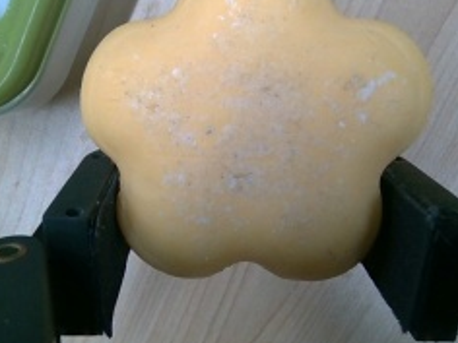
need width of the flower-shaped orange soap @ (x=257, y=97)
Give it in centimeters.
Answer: 6.0
